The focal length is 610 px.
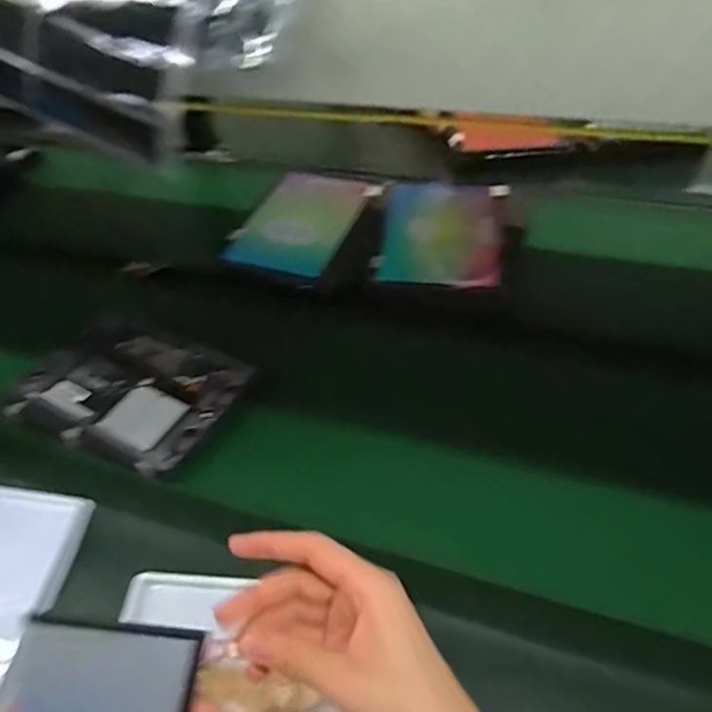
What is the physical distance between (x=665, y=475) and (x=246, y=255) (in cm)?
56.1

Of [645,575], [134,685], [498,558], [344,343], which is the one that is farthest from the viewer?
[344,343]

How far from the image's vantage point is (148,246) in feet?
3.364

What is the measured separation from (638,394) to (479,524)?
223 mm

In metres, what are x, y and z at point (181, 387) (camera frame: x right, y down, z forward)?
(-0.205, 0.037, 0.699)

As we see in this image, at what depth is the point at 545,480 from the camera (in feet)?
2.269

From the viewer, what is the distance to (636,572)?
1.996 ft

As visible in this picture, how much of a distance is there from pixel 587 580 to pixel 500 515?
10.8 centimetres

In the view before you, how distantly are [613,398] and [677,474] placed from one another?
0.104 m

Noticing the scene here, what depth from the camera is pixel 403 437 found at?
29.40 inches

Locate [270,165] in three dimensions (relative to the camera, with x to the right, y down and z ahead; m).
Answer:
(-0.160, -0.348, 1.137)

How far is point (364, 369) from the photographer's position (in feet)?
2.533

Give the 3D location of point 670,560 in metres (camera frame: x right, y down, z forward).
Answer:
(0.293, 0.193, 0.597)

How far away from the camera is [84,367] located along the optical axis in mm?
718

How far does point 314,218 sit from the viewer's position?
0.902 meters

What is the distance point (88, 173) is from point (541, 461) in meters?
0.942

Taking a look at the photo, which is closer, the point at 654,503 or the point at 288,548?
the point at 288,548

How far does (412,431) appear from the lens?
0.749 meters

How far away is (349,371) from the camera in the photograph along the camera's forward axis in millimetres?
771

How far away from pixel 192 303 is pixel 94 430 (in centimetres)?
21.5

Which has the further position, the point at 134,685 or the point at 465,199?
the point at 465,199

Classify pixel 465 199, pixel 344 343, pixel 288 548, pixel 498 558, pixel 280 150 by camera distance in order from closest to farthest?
pixel 288 548 → pixel 498 558 → pixel 344 343 → pixel 465 199 → pixel 280 150

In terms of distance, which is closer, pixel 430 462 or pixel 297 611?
pixel 297 611
